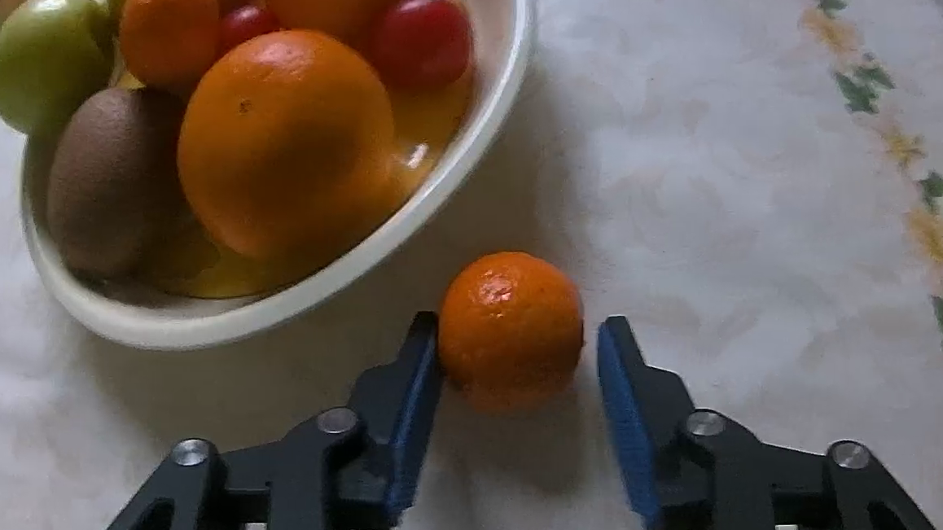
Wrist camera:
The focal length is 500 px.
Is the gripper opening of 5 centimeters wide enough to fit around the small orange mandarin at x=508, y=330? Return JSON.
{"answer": true}
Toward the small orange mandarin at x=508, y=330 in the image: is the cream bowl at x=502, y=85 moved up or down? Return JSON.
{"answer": "down"}
